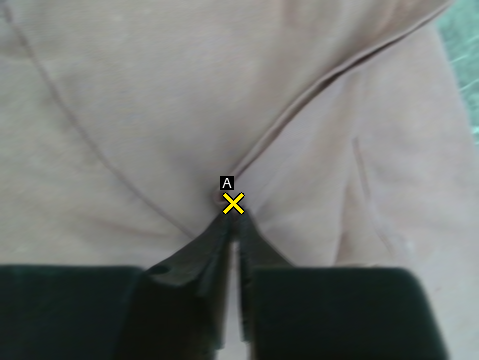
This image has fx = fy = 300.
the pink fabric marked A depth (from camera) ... 0.15 m
